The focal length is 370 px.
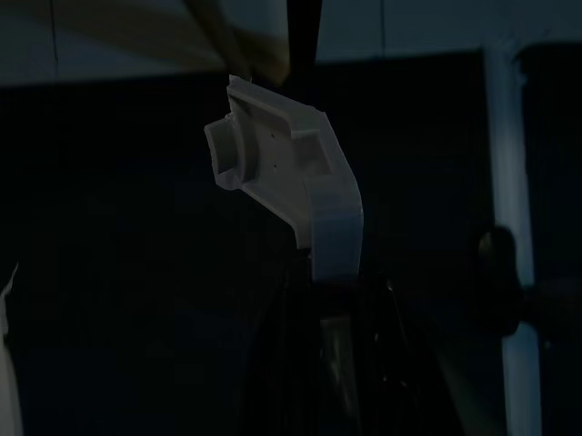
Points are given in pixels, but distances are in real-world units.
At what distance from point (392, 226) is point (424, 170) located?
0.374 ft

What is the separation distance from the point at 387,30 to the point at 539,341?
61.7 cm

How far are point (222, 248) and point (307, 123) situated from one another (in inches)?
23.40

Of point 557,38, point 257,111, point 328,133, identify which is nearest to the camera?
point 328,133

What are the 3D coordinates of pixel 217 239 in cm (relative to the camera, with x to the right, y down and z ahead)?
(-13.7, 4.0, 67.0)

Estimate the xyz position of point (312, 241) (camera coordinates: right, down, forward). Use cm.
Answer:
(0.4, 0.5, 8.4)

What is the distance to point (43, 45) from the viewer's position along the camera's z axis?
0.690m

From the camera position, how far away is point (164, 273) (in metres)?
0.657

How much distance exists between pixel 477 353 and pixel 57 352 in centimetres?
75.0

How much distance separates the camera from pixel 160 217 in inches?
26.73

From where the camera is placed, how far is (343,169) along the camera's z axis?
0.284ft

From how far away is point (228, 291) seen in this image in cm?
65.6

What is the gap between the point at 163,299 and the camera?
64.8cm

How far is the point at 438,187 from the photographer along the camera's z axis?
658 millimetres

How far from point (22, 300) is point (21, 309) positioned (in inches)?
0.63

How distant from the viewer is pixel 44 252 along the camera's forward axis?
68.4 cm

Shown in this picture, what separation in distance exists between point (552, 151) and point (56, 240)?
0.906 m

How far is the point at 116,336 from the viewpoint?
25.61 inches

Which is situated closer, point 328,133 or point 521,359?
point 328,133

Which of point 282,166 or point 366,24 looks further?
point 366,24

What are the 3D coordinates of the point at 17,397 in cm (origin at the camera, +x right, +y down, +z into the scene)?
(-49.1, 32.1, 66.3)

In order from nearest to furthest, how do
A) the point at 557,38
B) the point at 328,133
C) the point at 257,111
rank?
1. the point at 328,133
2. the point at 257,111
3. the point at 557,38
